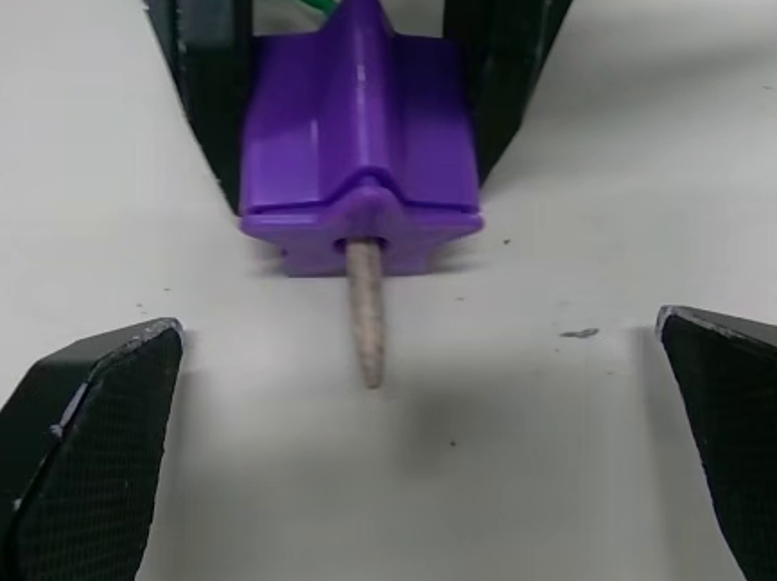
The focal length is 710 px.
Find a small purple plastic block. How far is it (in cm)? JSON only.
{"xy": [357, 128], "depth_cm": 8.7}
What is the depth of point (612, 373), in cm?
11.2
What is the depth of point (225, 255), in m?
0.114
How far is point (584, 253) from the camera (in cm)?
11.8
